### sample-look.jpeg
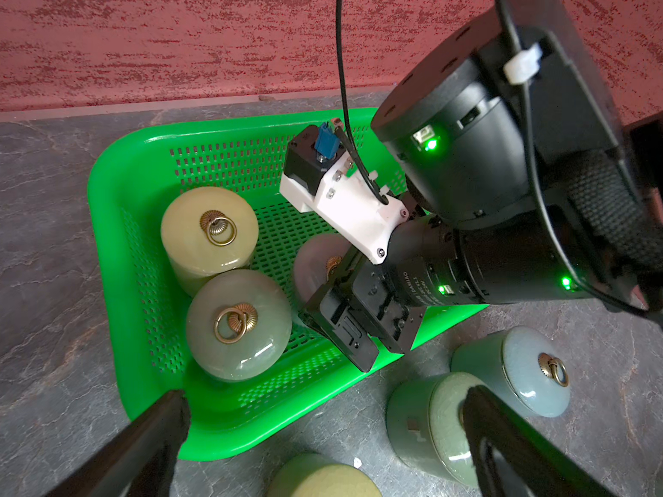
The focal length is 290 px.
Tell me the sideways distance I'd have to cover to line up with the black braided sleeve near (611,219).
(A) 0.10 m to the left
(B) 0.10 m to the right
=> B
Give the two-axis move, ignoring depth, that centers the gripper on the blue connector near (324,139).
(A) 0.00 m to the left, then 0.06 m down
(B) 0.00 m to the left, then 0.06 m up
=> B
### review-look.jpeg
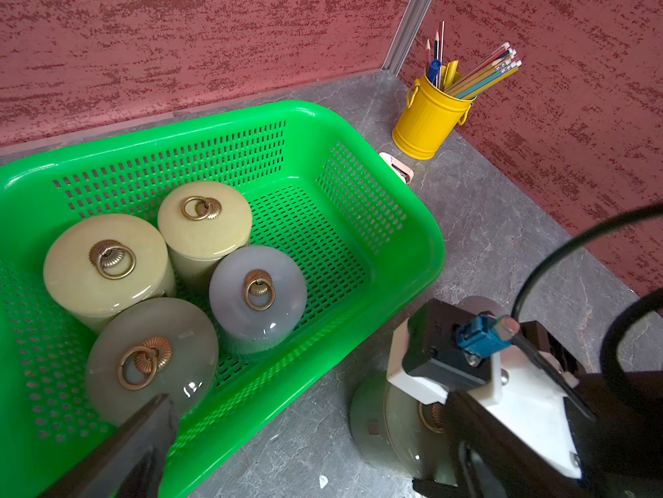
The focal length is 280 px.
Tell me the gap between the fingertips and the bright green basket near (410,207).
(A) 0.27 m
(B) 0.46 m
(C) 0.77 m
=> A
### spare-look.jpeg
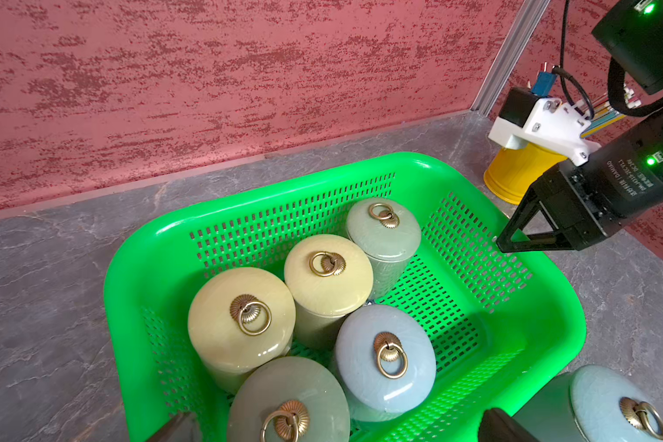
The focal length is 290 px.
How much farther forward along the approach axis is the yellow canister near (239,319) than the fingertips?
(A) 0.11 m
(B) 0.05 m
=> A
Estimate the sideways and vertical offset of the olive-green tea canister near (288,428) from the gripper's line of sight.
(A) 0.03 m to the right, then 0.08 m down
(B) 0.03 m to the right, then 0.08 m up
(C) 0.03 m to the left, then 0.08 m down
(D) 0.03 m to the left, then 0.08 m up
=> C
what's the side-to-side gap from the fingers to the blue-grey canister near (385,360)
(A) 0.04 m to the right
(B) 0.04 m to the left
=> A
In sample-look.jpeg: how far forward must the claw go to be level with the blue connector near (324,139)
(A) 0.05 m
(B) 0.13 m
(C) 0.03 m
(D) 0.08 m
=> B
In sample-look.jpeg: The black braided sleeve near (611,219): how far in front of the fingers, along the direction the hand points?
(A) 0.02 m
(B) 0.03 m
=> B
